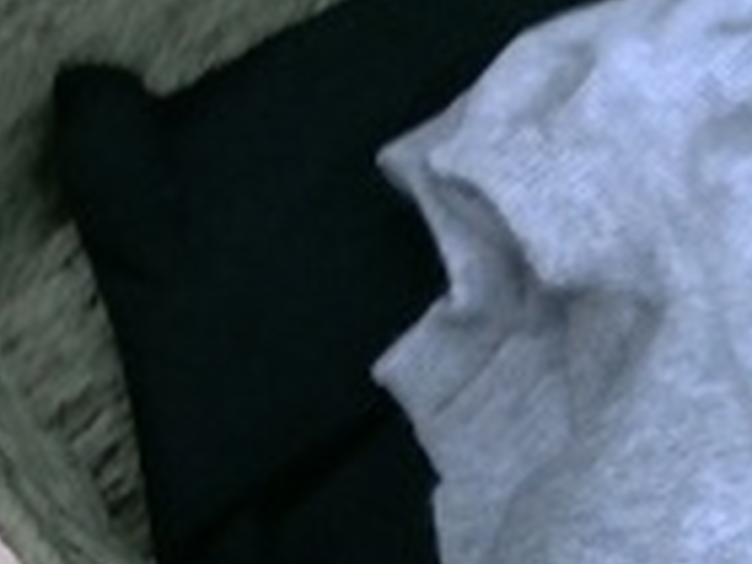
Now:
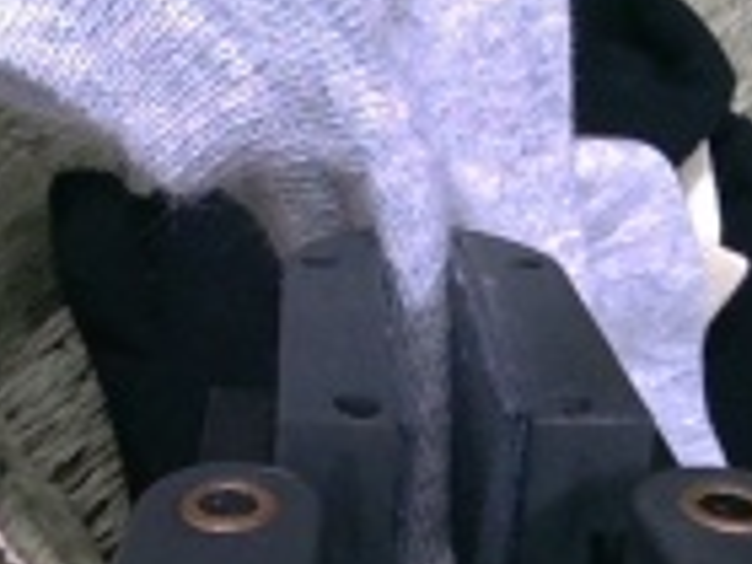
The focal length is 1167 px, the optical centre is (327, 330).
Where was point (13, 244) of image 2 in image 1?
[15, 147]
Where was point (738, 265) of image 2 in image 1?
out of view
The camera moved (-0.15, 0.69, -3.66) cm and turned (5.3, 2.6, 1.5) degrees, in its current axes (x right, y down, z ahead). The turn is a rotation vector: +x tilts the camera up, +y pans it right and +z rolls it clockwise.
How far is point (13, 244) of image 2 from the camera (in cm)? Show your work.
Match in image 1: (15, 147)
Lens distortion: small
With the camera's turn undone = (15, 147) rotated by (-5.3, -2.6, -1.5) degrees = (-42, 264)
Shift in x = -42 - 13 = -55 px
Pixels from centre = -42 - 327 = -369 px
Depth = (focal length × move right - pixels from centre × move ahead) / shift = (1167 × (-0.15) - (-369) × (-3.66)) / (-55) = (-175.05 - 1350.54) / (-55) = -1525.59 / (-55) = 27.7 cm
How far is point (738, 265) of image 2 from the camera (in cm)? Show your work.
Match in image 1: out of view, so can't triangulate
Estimated depth ≈ 23.9 cm
